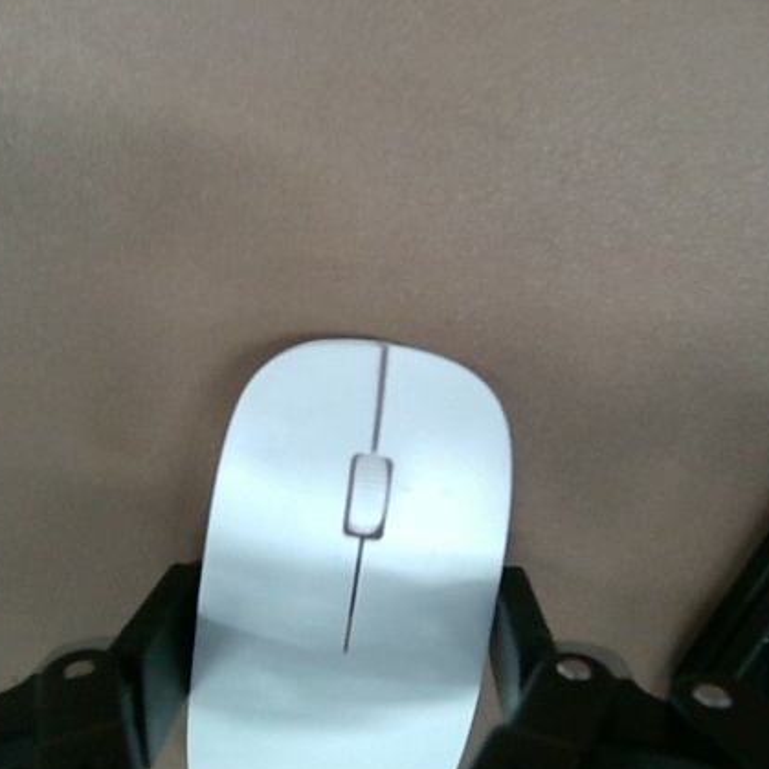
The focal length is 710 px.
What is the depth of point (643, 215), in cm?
14.2
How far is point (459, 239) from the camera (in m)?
0.14
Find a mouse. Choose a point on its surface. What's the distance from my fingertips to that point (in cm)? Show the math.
Where the fingertips would meet: at (346, 629), depth: about 16.4 cm
Mouse: at (362, 498), depth: about 13.4 cm
Forward = object depth - fingertip depth = 13.4 - 16.4 = -3.0 cm
Right of the fingertips: about 0.5 cm
Down from the fingertips: about -3.6 cm
Total distance = sqrt(forward^2 + right^2 + down^2) = sqrt((-3.0)^2 + 0.5^2 + (-3.6)^2) = 4.7 cm
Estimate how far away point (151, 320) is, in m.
0.14
